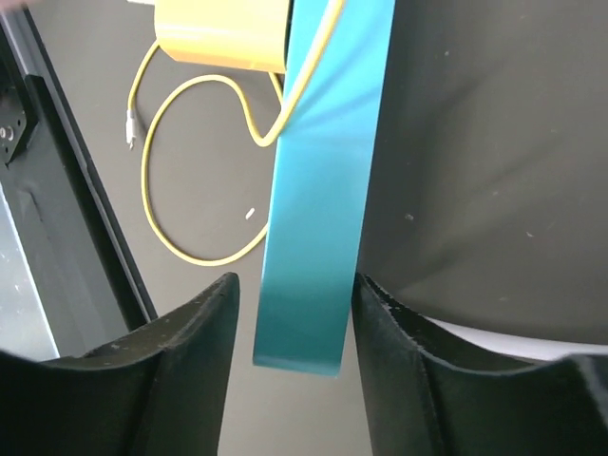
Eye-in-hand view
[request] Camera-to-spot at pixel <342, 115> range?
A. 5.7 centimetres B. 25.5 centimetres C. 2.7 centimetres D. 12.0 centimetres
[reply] D. 12.0 centimetres
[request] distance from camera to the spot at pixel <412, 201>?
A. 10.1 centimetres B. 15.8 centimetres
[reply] B. 15.8 centimetres
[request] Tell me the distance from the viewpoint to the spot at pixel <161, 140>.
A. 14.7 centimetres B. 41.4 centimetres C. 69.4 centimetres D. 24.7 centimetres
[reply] D. 24.7 centimetres
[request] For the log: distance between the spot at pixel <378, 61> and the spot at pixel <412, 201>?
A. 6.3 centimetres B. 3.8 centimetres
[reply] A. 6.3 centimetres
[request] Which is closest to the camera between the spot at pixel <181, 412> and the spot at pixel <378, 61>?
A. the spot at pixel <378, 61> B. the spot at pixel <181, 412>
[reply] B. the spot at pixel <181, 412>
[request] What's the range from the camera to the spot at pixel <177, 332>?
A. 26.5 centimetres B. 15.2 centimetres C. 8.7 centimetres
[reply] C. 8.7 centimetres
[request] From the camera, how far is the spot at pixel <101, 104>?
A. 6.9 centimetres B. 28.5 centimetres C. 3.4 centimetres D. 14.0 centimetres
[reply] B. 28.5 centimetres
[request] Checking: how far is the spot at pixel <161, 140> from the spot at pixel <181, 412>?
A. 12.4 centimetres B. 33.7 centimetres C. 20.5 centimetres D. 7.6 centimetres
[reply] C. 20.5 centimetres
